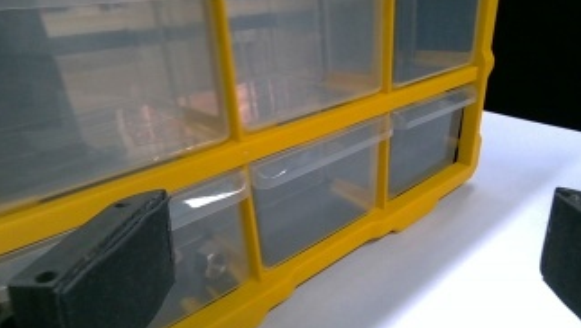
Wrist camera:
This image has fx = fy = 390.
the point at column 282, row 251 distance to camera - 256 mm.
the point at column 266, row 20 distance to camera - 200 mm.
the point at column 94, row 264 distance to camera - 66 mm.
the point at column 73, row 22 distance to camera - 149 mm.
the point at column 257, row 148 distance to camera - 209 mm.
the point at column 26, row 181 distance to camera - 152 mm.
